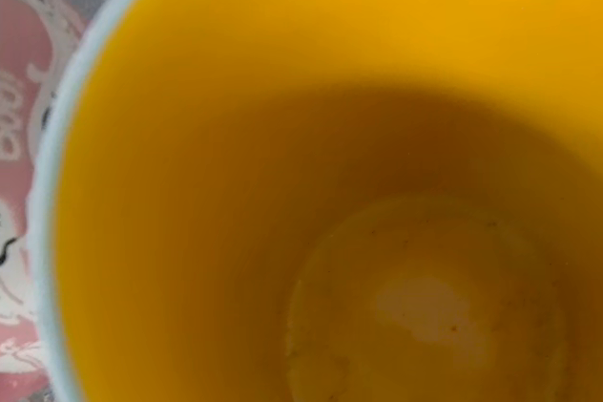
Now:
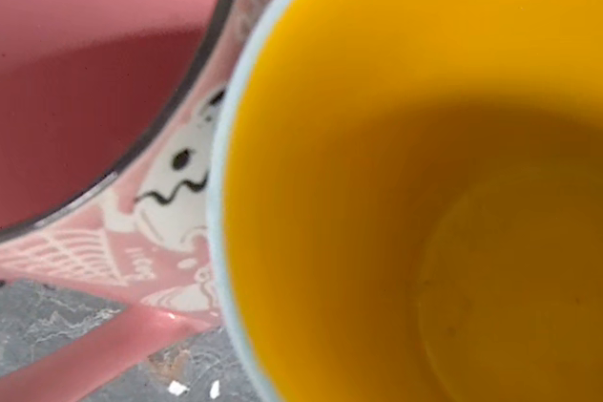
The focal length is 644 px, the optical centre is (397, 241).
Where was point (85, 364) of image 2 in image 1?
out of view
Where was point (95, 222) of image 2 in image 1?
out of view
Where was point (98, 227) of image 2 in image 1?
out of view
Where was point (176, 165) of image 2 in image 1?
out of view
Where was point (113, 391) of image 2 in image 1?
out of view
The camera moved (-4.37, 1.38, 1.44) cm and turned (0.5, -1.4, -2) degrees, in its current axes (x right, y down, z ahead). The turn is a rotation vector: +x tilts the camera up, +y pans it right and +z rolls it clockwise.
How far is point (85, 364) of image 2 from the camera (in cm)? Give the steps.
In image 1: out of view, so can't triangulate
Depth ≈ 16.5 cm
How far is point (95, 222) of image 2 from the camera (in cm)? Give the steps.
In image 1: out of view, so can't triangulate
Depth ≈ 9.7 cm
